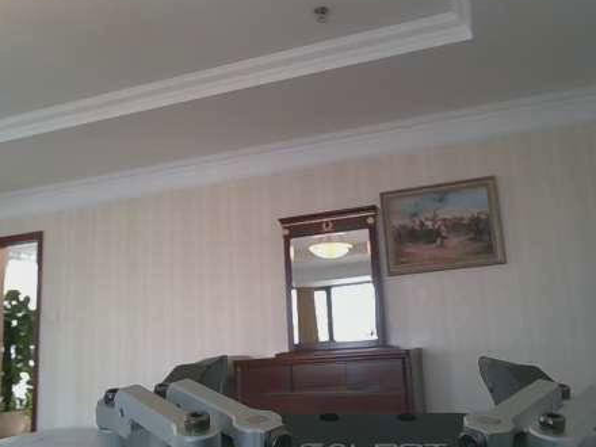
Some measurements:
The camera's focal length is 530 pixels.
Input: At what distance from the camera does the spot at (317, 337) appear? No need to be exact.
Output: 365 centimeters
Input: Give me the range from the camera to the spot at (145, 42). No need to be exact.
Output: 288 centimeters
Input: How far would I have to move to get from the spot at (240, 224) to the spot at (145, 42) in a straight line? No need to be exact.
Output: 156 centimeters
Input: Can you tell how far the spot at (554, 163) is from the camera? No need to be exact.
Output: 334 centimeters
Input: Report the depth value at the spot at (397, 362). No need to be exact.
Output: 302 centimeters
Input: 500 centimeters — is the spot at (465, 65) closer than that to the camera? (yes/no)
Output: Yes
